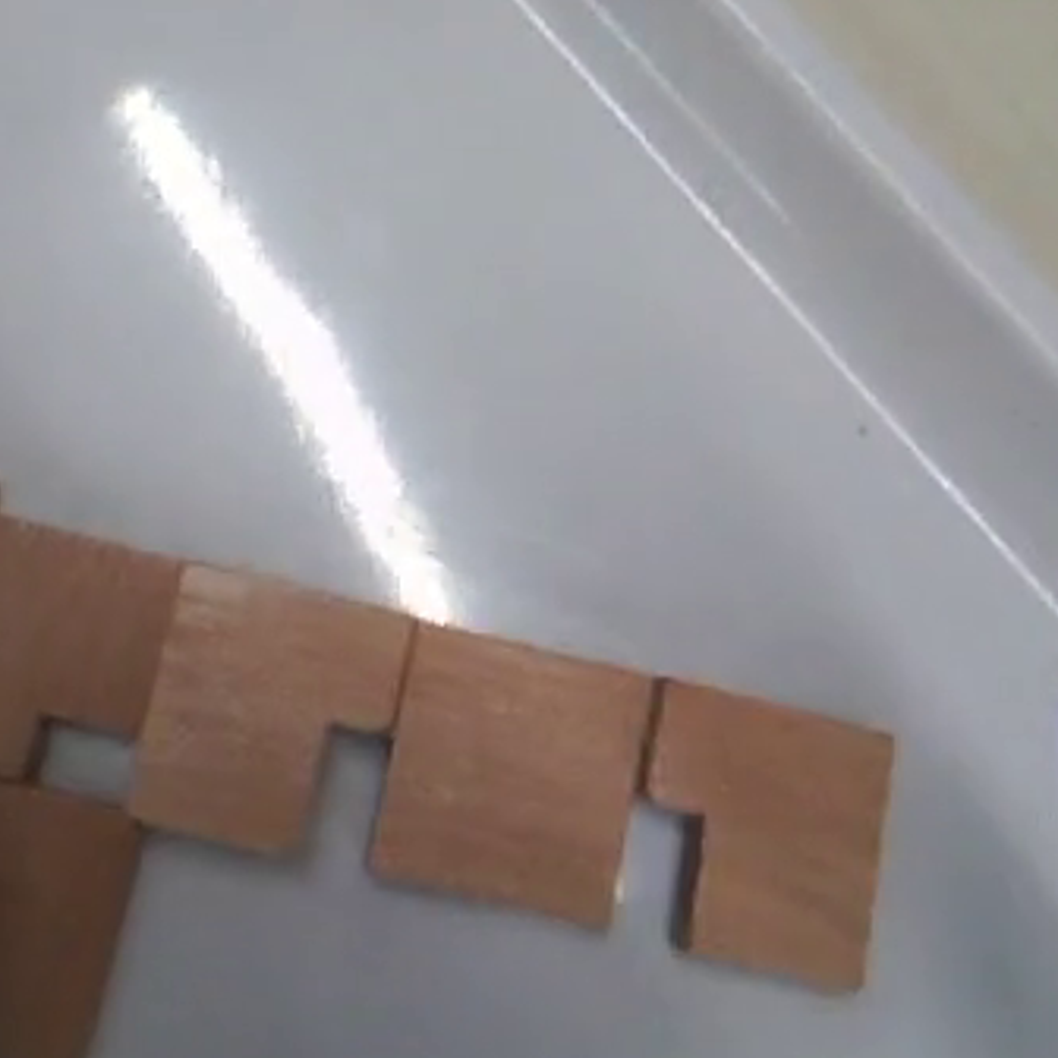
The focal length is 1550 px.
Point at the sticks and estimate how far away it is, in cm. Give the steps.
Position in the image: (445, 760)
Edges: (483, 902), (540, 653)
Size in pixels = sqrt((540 - 483)**2 + (902 - 653)**2) = 255 px
Physical size ~ 2.5 cm
Depth = focal length * physical size / size in pixels = 1550 * 2.5 / 255 = 15.2 cm
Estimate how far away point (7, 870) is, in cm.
15.9
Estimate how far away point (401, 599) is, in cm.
16.9
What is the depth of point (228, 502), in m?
0.171
